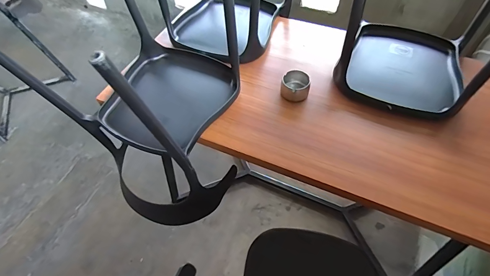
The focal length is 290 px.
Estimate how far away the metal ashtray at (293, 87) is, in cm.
83.3
